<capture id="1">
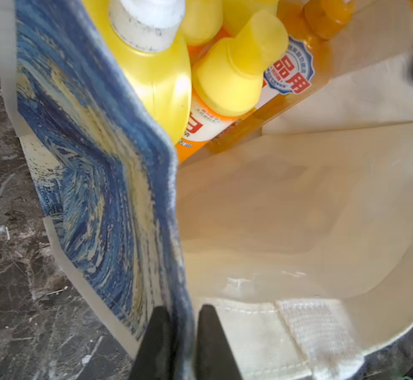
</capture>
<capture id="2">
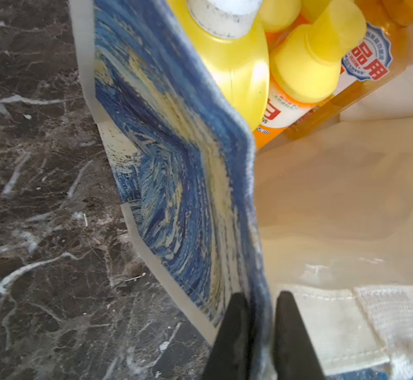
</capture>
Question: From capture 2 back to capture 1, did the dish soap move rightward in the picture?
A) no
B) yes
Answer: A) no

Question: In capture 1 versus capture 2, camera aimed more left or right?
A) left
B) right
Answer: B) right

